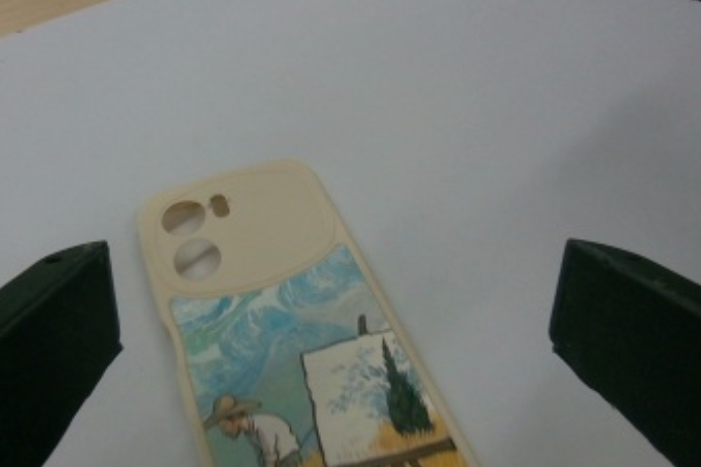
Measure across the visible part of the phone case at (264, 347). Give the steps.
Physical size ≈ 8.5 cm
Edges: (180, 374), (389, 308)
Size in the image = sqrt((389 - 180)^2 + (374 - 308)^2) = 219 px
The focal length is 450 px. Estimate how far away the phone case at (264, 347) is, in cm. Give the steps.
Distance from the camera = focal length * physical size / size in the image = 450 * 8.5 / 219 = 17.5 cm
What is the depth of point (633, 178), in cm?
23.4
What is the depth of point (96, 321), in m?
0.081
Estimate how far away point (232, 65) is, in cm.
26.6
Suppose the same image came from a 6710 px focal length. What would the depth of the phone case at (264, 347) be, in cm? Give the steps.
Distance from the camera = focal length * physical size / size in the image = 6710 * 8.5 / 219 = 260.4 cm
